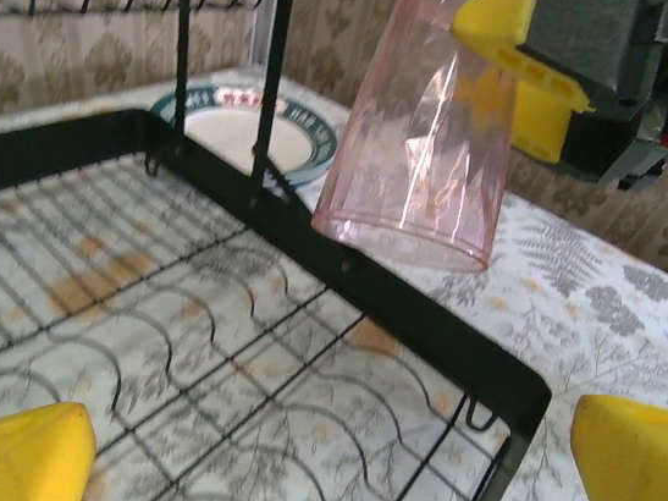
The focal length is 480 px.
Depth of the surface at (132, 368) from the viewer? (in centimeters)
Around 30.1 centimeters.
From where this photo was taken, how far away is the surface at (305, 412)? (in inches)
Around 12.1 inches.
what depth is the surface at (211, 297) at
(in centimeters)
Around 36.3 centimeters.
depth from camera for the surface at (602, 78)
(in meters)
Around 0.167 meters.
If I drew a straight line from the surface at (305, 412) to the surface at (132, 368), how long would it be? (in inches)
Around 4.5 inches.
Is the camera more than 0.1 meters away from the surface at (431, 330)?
Yep.
